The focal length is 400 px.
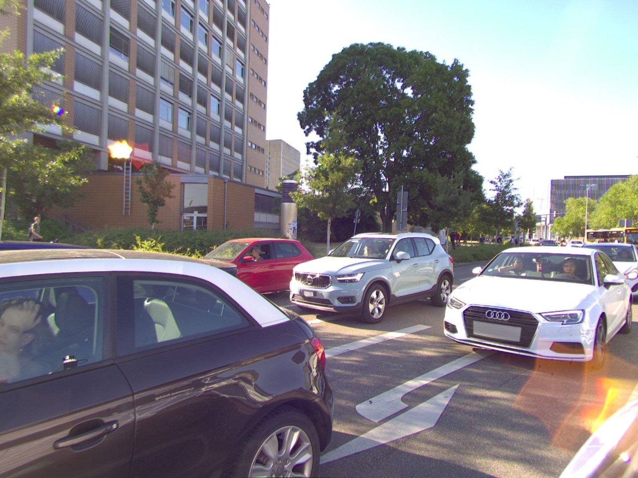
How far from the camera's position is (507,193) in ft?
109

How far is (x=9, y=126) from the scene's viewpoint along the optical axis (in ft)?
27.0

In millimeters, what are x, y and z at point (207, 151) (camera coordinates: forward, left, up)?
(48260, 13900, 10426)

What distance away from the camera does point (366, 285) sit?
6955 millimetres

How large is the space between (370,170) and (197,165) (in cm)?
2226

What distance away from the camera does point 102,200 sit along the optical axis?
1103 inches

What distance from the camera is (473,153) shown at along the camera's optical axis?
33.9 meters

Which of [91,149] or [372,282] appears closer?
[372,282]

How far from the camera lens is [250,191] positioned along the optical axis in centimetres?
3193

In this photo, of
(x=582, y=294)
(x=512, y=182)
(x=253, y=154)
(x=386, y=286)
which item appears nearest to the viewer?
(x=582, y=294)

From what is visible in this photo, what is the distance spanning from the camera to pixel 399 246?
28.0ft

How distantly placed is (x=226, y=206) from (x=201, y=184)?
285 cm

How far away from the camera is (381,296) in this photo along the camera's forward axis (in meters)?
7.28

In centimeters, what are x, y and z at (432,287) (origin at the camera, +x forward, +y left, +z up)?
(880, -244, -102)

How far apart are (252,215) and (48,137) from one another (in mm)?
15832

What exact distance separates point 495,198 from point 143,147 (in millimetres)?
31847

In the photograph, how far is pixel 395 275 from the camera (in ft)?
25.0

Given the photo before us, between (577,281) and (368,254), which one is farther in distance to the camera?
(368,254)

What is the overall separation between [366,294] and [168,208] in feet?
77.0

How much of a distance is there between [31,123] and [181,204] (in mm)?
19879

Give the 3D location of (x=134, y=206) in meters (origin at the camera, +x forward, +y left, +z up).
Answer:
(27.62, 13.28, 2.23)

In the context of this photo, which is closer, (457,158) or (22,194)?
(22,194)

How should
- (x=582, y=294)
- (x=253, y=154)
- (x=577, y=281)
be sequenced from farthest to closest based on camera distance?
(x=253, y=154), (x=577, y=281), (x=582, y=294)
